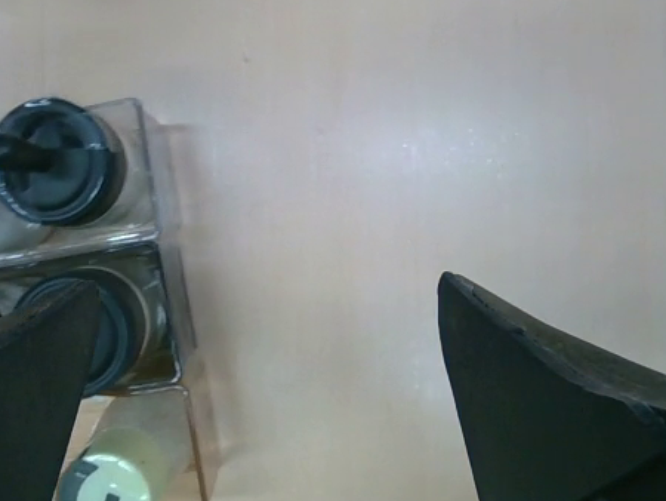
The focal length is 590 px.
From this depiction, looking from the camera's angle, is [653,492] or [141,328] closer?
[653,492]

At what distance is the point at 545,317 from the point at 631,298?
0.056m

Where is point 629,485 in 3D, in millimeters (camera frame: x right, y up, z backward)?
(34, -27, -71)

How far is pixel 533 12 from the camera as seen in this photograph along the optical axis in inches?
14.93

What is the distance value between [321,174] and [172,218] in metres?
0.102

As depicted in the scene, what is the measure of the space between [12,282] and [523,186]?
31.1 centimetres

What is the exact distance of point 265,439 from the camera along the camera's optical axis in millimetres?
387

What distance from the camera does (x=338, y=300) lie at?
38.4 centimetres

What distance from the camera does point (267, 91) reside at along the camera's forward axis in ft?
1.230

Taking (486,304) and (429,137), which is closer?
(486,304)

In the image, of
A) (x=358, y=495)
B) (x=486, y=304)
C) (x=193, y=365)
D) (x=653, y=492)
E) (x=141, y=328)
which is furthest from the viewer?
(x=358, y=495)

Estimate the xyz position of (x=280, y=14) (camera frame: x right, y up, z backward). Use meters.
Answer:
(-0.034, 0.155, -0.372)

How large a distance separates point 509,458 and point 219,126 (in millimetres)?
311

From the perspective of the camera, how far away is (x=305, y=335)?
38.4 centimetres

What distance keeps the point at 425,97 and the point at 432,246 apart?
9.7 cm

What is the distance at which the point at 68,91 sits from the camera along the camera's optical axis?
0.370m

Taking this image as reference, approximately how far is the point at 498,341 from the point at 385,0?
1.049 ft

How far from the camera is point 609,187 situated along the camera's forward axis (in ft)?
1.270

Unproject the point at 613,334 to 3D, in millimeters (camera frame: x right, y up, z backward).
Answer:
(179, -53, -392)

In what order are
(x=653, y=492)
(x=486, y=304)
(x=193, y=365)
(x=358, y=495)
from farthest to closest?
(x=358, y=495), (x=193, y=365), (x=486, y=304), (x=653, y=492)

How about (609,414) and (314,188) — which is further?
(314,188)

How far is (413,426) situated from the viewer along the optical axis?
0.390 meters

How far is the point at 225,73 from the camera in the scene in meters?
0.373
